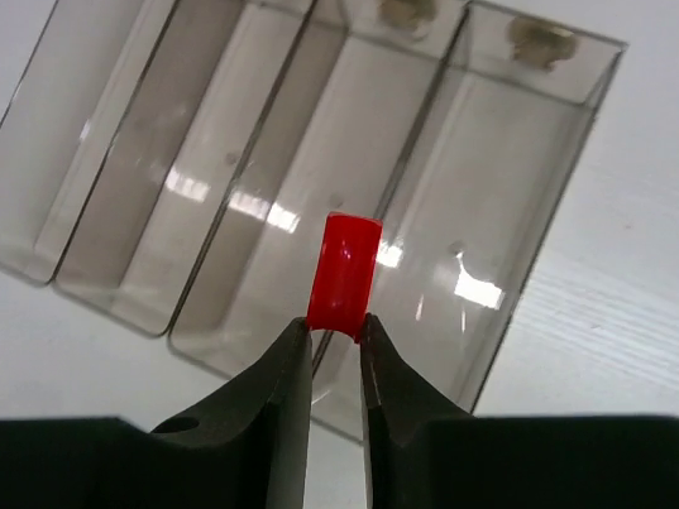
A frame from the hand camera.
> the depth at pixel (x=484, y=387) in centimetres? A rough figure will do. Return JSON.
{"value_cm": 28}
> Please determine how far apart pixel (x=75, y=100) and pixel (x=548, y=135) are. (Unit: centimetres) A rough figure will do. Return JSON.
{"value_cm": 32}
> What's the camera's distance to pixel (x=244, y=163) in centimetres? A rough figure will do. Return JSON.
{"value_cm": 31}
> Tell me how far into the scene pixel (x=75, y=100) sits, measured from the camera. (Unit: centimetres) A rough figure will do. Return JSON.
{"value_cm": 36}
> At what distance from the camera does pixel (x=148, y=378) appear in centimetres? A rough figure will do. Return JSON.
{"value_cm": 33}
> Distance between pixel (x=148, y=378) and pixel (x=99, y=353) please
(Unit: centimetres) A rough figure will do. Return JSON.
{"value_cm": 4}
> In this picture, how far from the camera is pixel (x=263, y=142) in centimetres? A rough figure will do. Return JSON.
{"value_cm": 33}
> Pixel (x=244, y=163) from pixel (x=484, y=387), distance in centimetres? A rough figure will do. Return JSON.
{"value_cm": 20}
